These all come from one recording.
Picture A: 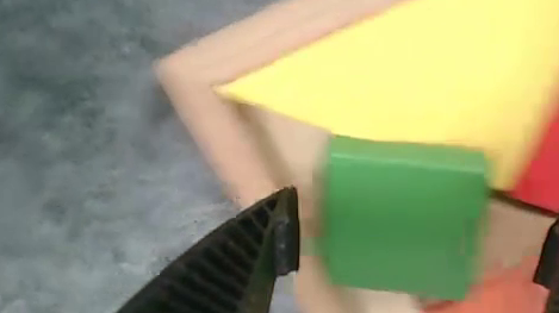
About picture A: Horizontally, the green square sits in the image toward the right.
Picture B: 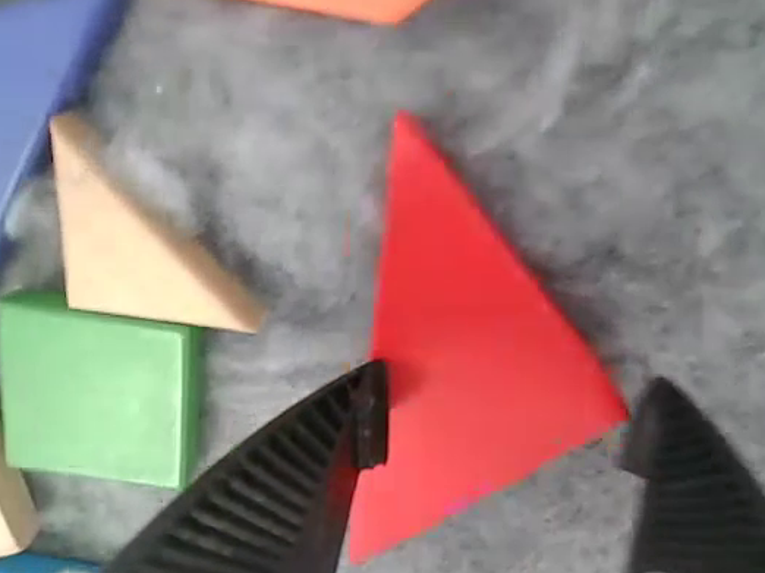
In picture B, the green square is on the left.
